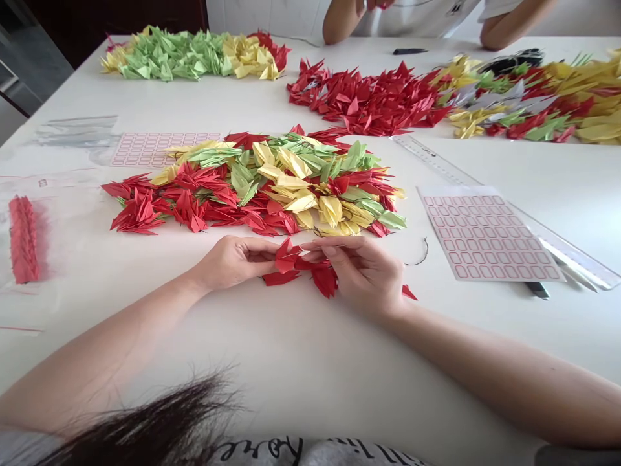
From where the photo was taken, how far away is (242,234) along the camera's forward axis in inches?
11.63

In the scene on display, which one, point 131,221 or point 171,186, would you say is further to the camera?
point 171,186

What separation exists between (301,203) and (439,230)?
0.22 meters

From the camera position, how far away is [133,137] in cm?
31.8

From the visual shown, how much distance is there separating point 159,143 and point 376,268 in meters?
0.45

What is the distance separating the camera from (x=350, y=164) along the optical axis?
1.126 feet

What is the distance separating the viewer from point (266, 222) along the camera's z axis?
0.976ft

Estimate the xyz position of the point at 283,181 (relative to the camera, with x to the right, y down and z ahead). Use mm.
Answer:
(-38, -97, 296)

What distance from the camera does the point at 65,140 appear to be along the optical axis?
0.894 feet

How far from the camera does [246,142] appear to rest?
0.34 meters

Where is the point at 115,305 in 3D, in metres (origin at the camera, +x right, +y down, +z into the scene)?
(-0.236, 0.123, 0.194)

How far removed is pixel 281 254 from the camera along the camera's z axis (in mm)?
246

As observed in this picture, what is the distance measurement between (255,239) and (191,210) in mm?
116

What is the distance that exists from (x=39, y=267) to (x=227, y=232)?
0.28 metres

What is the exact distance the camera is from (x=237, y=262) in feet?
0.70

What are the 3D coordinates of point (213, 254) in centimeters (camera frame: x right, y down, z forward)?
(-10.7, 3.3, 21.4)

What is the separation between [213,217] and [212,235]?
0.04 m

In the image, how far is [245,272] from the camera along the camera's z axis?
8.34 inches

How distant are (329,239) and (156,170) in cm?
33.1
